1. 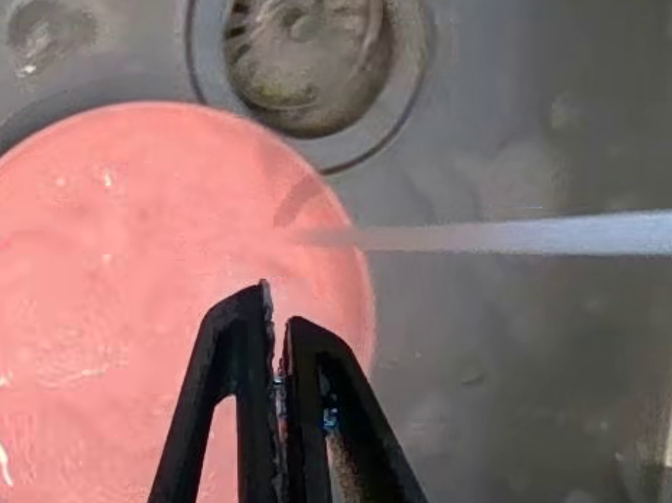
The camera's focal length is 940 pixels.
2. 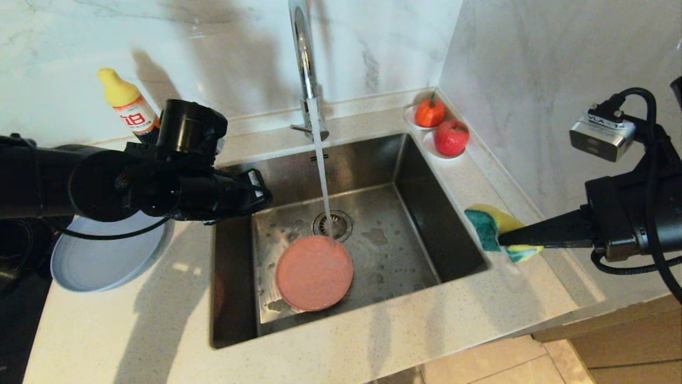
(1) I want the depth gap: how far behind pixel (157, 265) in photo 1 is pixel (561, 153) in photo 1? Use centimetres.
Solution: Pixel (561, 153) in photo 1 sits 11.1 centimetres further back.
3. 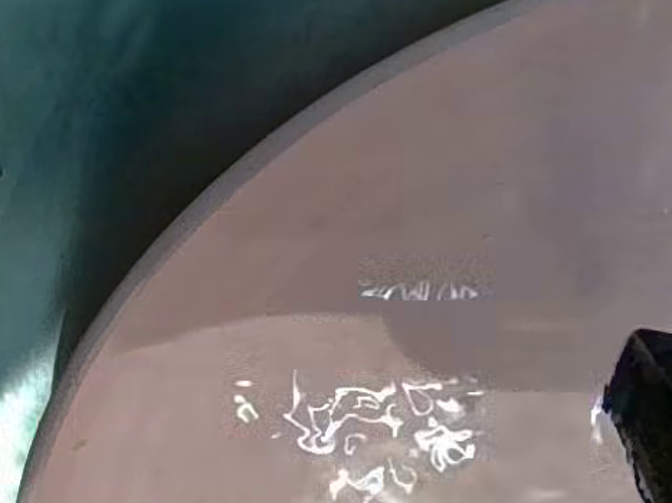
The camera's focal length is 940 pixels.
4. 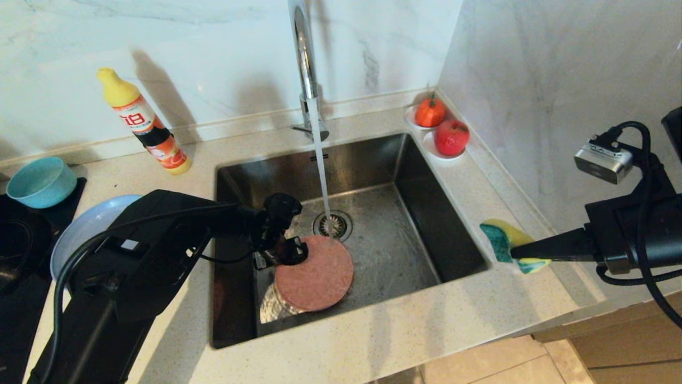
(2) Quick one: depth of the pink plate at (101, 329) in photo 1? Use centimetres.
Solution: Estimated at 37.9 centimetres.
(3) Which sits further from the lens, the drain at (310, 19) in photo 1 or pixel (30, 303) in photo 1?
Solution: That would be the drain at (310, 19) in photo 1.
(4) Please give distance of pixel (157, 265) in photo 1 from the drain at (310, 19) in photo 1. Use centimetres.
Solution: Around 13.2 centimetres, point to point.
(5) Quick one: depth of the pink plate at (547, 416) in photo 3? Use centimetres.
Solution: Around 14.7 centimetres.
